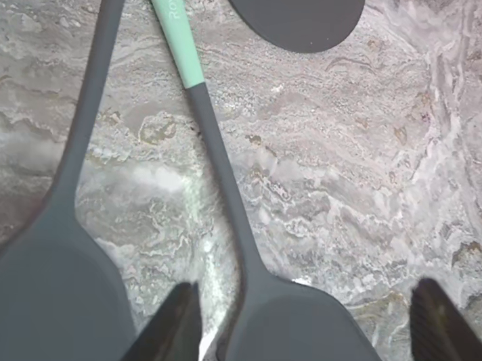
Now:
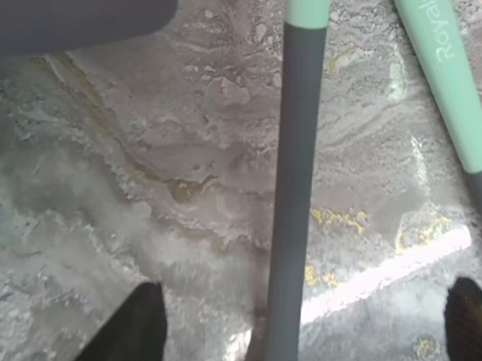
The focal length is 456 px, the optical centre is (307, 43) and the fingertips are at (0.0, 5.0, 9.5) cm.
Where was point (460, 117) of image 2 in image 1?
[183, 53]
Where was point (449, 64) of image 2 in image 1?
[177, 22]
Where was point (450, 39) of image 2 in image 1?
[178, 8]
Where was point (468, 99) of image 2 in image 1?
[187, 43]
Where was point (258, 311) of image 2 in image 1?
[33, 172]
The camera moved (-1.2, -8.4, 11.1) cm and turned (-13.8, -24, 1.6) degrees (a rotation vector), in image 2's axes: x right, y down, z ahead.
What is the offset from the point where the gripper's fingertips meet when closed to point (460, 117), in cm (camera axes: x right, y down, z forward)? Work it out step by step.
Match in image 1: (183, 53)
Lens distortion: small
With the camera's turn undone = (183, 53) rotated by (13.8, 24, -1.6) degrees = (377, -58)
Shift in y = -58 - 117 = -175 px
Pixels from centre = -58 - 43 = -101 px
Depth = (focal length * move down - pixels from centre * move ahead) / shift = (456 * (-8.4) - (-101) * 11.1) / (-175) = (-3830.4 - (-1121.1)) / (-175) = -2709.3 / (-175) = 15.5 cm
Right of the camera ~ 5.2 cm
Down from the camera ~ 2.3 cm
From the fingertips = (right, down, depth) - fingertips = (5.2, 2.3, 15.5) - (0.0, 5.0, 9.5) = (5.2, -2.7, 6.0) cm
Is that point where the fingertips would close? no
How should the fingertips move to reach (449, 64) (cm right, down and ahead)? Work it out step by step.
Match in image 1: (177, 22)
Lens distortion: small
With the camera's turn undone = (177, 22) rotated by (13.8, 24, -1.6) degrees = (369, -90)
Shift in y = -90 - 64 = -154 px
Pixels from centre = -90 - 43 = -133 px
Depth = (focal length * move down - pixels from centre * move ahead) / shift = (456 * (-8.4) - (-133) * 11.1) / (-154) = (-3830.4 - (-1476.3)) / (-154) = -2354.1 / (-154) = 15.3 cm
Right of the camera = (x - centre x) * depth / focal length = (449 - 307) * 15.3 / 456 = 4.8 cm
Down from the camera = (y - centre y) * depth / focal length = (64 - 43) * 15.3 / 456 = 0.7 cm
From the fingertips = (right, down, depth) - fingertips = (4.8, 0.7, 15.3) - (0.0, 5.0, 9.5) = (4.8, -4.3, 5.8) cm
Is that point where the fingertips would close? no
